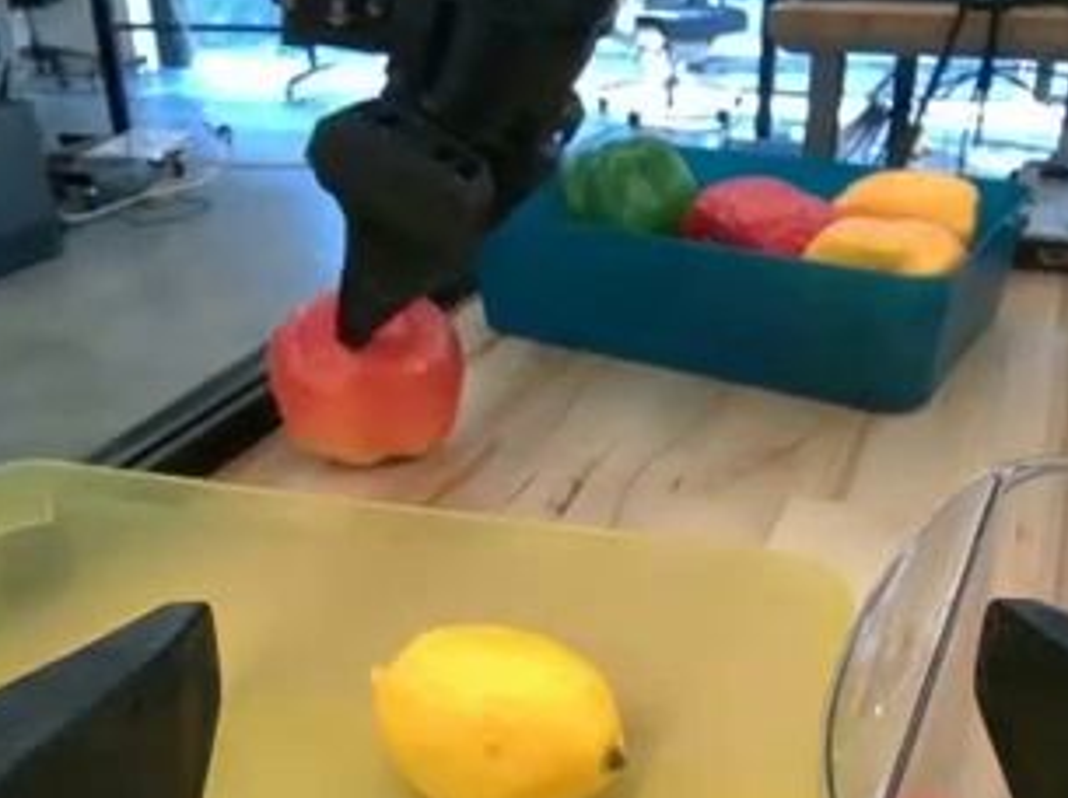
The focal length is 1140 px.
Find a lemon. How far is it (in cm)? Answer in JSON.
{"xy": [502, 722], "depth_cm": 27.3}
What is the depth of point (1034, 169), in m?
0.796
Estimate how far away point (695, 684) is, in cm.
30.7
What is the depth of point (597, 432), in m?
0.503
